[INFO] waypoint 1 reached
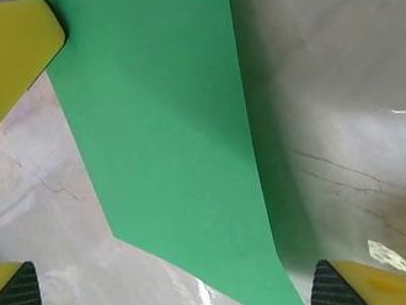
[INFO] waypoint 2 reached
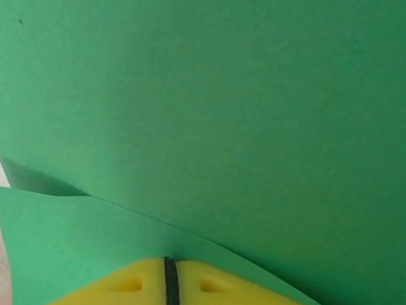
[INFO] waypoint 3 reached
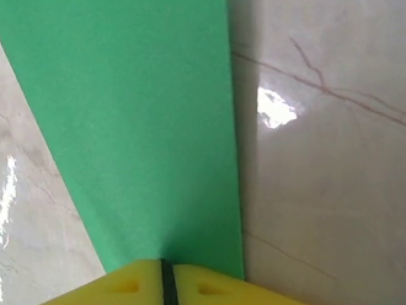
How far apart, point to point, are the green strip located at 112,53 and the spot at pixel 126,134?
14 millimetres
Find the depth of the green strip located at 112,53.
72 millimetres
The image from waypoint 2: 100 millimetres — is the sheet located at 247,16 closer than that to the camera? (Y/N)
Y
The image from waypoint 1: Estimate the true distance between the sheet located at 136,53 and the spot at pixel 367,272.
71 millimetres
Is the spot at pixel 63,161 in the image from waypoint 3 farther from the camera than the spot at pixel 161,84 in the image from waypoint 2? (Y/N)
Y
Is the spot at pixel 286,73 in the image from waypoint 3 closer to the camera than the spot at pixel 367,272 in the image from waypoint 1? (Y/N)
Y
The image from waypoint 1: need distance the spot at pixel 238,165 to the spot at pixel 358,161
30 millimetres
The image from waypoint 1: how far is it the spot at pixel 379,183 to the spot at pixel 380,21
31 millimetres
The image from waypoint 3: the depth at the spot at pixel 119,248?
93 millimetres
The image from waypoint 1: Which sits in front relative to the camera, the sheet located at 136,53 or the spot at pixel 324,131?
the spot at pixel 324,131
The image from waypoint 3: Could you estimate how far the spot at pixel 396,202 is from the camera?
59 millimetres
